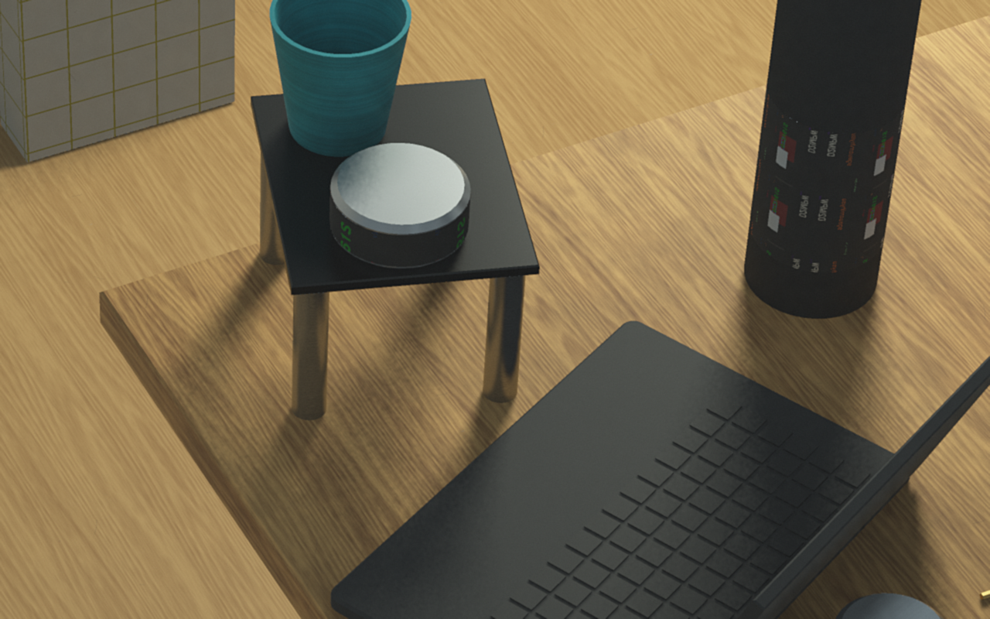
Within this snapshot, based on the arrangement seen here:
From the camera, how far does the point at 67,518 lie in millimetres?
3300

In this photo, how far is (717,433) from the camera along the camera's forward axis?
2.28 metres

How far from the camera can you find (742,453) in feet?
7.43

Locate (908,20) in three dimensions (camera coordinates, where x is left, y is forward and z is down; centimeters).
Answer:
(-25.2, 223.6, -17.6)

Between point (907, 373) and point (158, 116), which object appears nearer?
point (907, 373)

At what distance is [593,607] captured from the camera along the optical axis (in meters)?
2.16

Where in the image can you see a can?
(400, 205)

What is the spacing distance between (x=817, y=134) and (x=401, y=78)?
61.21 inches

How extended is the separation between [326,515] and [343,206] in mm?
188

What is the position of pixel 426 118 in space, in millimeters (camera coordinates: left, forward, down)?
(43, 2322, -121)

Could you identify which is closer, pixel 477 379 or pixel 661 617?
pixel 661 617

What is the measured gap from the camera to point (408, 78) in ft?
12.47

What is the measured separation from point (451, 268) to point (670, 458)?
0.18m

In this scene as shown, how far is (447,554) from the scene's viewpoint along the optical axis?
218.7 centimetres

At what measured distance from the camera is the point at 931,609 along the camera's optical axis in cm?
202.0

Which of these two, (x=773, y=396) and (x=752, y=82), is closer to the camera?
(x=773, y=396)

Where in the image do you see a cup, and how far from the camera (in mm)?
(339, 69), 2229 mm

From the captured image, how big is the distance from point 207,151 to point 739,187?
1.31m

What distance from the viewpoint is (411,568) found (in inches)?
85.69
